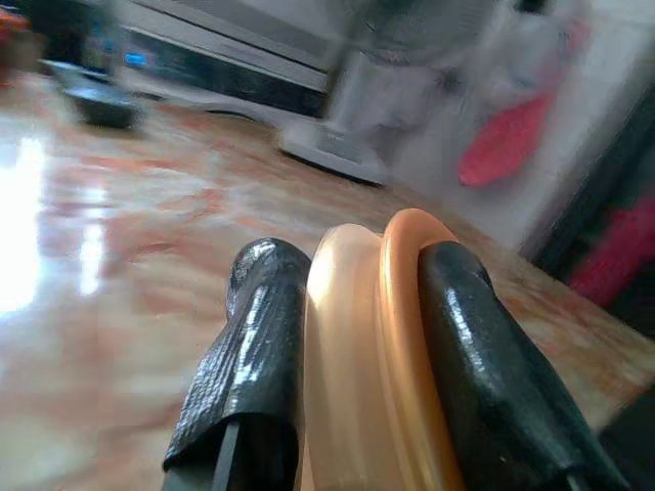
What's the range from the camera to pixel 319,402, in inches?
3 inches
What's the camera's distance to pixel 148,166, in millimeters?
442 millimeters
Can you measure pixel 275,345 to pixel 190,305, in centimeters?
22 centimeters
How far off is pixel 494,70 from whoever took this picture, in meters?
0.90 meters
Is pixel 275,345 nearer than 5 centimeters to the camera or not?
No
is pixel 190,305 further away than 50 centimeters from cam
No
